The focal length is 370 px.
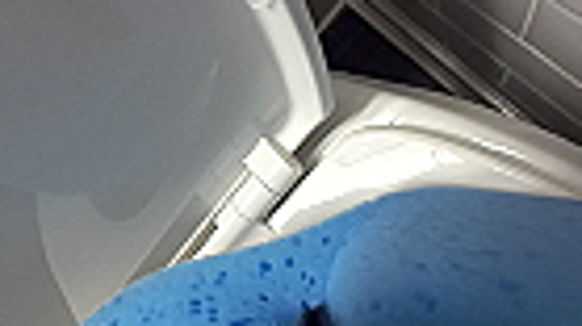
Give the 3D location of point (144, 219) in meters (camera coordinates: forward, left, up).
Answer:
(0.195, 0.080, -0.031)

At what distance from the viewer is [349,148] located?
0.20 m

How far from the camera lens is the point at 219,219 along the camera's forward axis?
20.9 centimetres

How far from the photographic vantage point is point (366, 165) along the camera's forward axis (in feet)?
0.63

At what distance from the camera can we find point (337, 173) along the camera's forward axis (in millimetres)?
199

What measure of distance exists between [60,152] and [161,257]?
10.1cm

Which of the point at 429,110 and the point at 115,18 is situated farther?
the point at 429,110

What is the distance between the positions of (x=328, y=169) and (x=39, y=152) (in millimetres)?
135

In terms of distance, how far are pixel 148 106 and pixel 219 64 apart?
3.5cm

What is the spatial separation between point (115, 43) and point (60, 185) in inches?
2.76

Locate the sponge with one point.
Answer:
[437,269]

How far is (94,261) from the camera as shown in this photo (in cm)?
19.5

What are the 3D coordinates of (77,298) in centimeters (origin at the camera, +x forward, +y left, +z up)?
(20.6, 12.4, -7.9)

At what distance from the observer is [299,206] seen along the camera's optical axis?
0.683 ft

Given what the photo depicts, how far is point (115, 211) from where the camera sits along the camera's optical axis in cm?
18.0

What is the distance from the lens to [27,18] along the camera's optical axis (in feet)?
0.36

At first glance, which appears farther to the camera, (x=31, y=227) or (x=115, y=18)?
(x=31, y=227)
